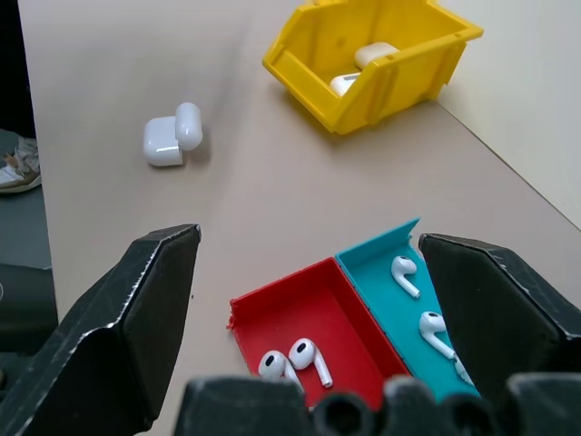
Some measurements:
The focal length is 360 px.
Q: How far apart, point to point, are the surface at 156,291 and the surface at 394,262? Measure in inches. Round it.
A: 8in
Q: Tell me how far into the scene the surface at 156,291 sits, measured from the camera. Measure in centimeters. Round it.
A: 7cm
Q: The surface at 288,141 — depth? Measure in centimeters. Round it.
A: 33cm
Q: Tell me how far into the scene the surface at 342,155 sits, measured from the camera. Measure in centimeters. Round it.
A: 32cm
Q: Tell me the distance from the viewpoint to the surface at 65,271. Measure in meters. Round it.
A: 0.24m
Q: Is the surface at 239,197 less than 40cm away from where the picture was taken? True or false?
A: true
